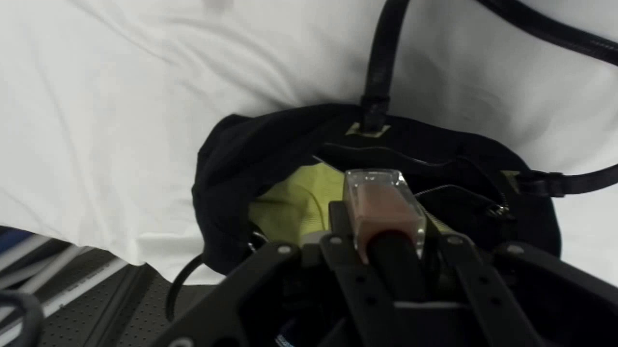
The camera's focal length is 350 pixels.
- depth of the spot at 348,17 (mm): 294
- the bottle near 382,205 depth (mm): 140
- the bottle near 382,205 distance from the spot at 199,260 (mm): 285
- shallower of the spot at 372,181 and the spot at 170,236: spot at 372,181
